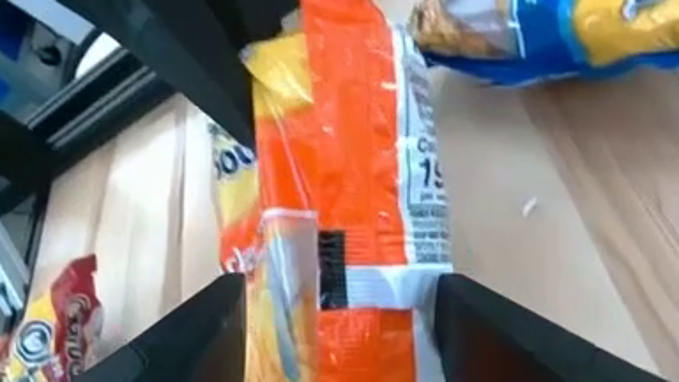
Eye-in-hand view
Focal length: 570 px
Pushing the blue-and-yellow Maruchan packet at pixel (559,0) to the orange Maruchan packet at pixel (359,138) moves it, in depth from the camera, closer
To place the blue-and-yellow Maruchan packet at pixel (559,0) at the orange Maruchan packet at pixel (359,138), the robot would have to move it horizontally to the left in the image.
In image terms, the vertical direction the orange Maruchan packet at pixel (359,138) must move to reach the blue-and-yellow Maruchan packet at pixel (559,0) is up.
